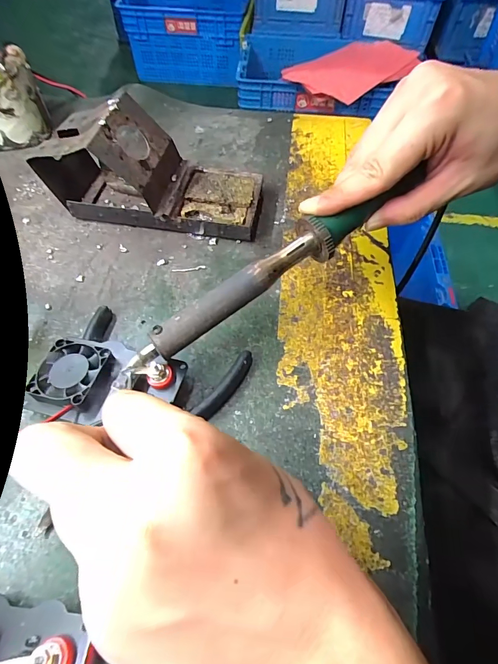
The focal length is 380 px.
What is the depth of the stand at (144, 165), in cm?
32.2
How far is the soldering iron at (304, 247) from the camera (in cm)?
23.7
